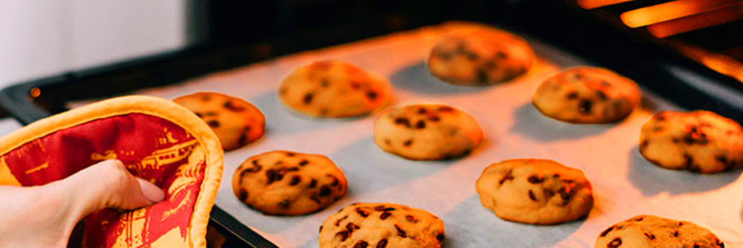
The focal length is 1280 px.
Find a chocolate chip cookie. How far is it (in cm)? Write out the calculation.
Location: (535, 192)
Endpoints: (475, 186), (593, 197)
Size in the image = sqrt((593 - 475)^2 + (197 - 186)^2) = 119 px
True size ≈ 6.3 cm
Distance from the camera = focal length * true size / size in the image = 1280 * 6.3 / 119 = 67.8 cm
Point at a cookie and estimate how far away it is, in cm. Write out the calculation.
Location: (334, 90)
Endpoints: (279, 88), (392, 92)
Size in the image = sqrt((392 - 279)^2 + (92 - 88)^2) = 113 px
True size ≈ 7.1 cm
Distance from the camera = focal length * true size / size in the image = 1280 * 7.1 / 113 = 80.4 cm
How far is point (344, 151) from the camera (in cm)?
75.7
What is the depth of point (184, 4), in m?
1.09
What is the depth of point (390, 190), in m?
0.71
